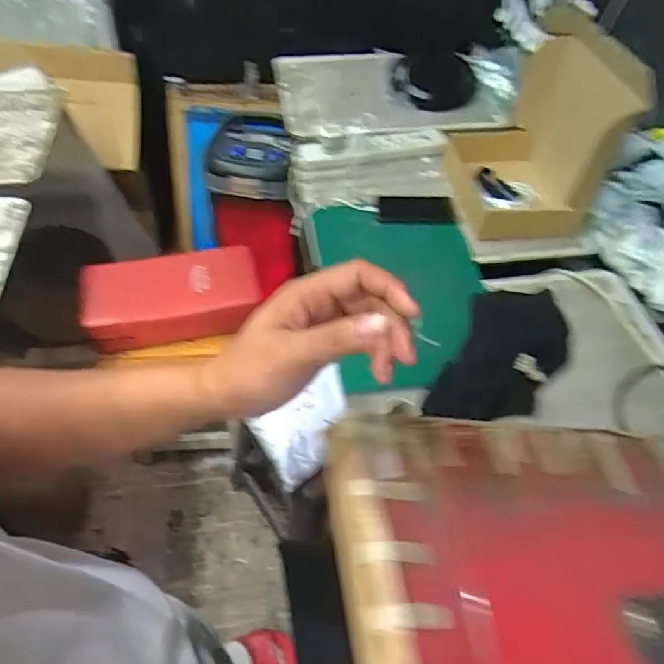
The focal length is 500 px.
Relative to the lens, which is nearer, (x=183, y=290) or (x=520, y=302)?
(x=520, y=302)

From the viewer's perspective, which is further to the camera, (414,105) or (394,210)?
(414,105)

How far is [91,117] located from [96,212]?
28.8cm

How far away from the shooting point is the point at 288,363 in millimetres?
295

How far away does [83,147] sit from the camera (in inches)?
52.95

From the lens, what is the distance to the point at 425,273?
95.2 cm

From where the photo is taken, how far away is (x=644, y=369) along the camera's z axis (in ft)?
2.79

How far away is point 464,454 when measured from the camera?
1.223 ft

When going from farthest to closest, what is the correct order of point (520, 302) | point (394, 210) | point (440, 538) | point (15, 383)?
point (394, 210), point (520, 302), point (15, 383), point (440, 538)

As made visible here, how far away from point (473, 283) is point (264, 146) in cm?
66.9

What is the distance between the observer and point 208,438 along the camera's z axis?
139.1 centimetres

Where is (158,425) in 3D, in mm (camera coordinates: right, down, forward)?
(-122, 65, 344)

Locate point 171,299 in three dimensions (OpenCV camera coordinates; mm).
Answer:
(-385, -77, 1180)

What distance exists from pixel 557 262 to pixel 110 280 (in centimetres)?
97.2

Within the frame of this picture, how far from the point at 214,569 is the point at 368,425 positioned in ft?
3.77

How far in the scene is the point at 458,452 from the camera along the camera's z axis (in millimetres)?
372

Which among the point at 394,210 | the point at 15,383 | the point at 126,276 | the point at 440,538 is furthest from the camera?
the point at 126,276

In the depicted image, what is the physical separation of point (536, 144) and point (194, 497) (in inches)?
49.51

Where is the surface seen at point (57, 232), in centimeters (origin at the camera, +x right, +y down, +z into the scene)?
(-89.1, -32.0, 158.3)

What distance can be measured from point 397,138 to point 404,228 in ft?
0.96

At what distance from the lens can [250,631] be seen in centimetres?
122.5

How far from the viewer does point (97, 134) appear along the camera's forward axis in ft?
5.14

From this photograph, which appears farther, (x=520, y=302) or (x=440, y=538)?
(x=520, y=302)
